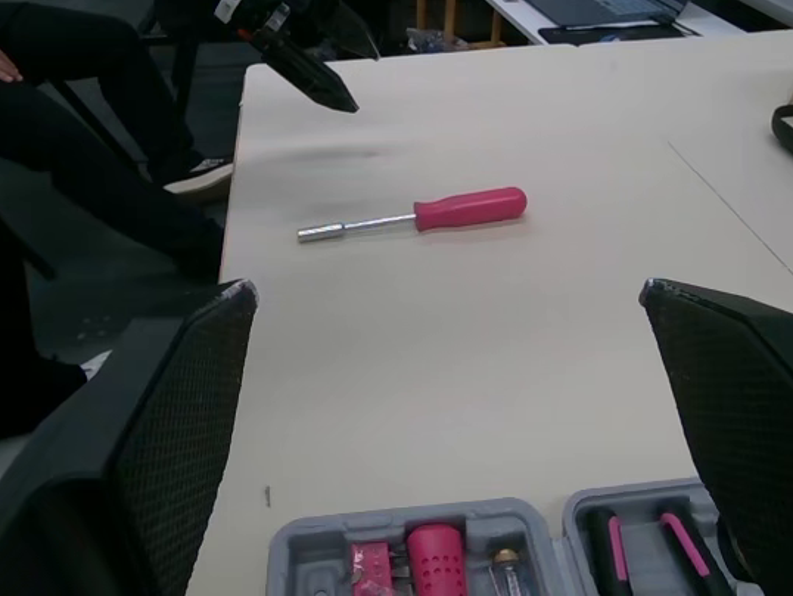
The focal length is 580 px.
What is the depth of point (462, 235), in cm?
42.5
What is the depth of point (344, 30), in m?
0.428
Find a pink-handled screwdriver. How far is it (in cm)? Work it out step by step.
Location: (490, 205)
Opposite edges: (298, 236), (526, 201)
Apparent size = sqrt((526 - 298)^2 + (236 - 201)^2) = 231 px
True size ≈ 17.2 cm
Depth = focal length * true size / apparent size = 580 * 17.2 / 231 = 43.2 cm
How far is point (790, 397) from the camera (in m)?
0.066
